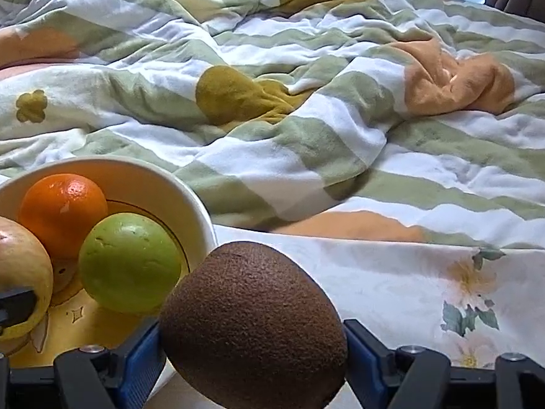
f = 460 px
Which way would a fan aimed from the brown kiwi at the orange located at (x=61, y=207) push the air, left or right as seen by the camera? Left.
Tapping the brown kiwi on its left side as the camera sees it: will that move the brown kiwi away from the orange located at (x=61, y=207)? Yes.
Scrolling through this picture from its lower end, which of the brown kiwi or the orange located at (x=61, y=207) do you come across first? The brown kiwi.
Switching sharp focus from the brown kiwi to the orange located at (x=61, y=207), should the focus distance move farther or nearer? Farther.
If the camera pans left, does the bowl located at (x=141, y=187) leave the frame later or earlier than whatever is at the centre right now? Later.
